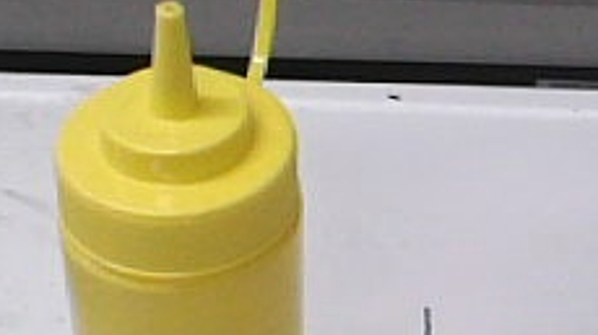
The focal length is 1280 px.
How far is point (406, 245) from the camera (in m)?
0.52
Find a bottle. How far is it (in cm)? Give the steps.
Location: (172, 159)
Edges: (61, 220), (300, 217)
Apparent size = sqrt((300 - 61)^2 + (220 - 217)^2) = 239 px
Physical size ≈ 5.9 cm
Distance from the camera = focal length * physical size / apparent size = 1280 * 5.9 / 239 = 31.6 cm
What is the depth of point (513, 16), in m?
0.59
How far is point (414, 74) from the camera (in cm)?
61.9
